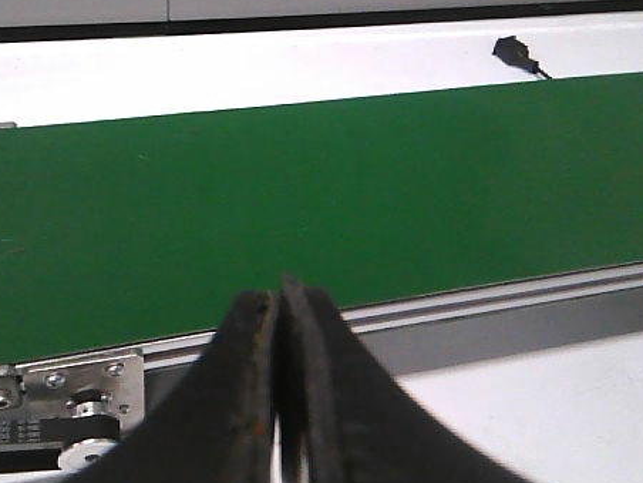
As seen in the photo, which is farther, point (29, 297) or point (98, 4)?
point (98, 4)

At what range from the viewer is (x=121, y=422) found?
13.01 inches

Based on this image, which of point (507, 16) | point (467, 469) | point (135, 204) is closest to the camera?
point (467, 469)

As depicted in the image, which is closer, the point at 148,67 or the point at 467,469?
the point at 467,469

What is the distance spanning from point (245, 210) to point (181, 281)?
0.06 m

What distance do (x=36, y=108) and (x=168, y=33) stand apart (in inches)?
5.40

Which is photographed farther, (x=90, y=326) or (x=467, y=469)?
(x=90, y=326)

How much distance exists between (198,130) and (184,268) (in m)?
0.10

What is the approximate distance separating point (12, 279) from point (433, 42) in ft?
1.40

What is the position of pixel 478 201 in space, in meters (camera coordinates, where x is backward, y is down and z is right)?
(-0.385, -0.022, 0.085)

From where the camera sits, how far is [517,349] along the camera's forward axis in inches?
16.19

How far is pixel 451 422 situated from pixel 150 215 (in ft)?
0.61

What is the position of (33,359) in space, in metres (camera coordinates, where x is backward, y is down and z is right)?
(-0.289, 0.049, -0.119)

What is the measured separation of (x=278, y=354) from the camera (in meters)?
0.12

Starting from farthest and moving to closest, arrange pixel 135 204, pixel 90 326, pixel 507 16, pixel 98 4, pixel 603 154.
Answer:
pixel 507 16, pixel 98 4, pixel 603 154, pixel 135 204, pixel 90 326

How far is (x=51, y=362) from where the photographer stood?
290 millimetres

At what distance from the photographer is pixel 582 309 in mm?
398

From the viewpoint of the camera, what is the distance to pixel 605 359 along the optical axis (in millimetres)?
415

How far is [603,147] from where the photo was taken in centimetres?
42.8

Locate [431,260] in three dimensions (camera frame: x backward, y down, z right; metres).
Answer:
(-0.353, 0.009, 0.054)

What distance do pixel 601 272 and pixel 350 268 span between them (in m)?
0.13

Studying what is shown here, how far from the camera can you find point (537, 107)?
0.45m

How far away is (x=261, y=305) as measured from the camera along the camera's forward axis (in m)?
0.12
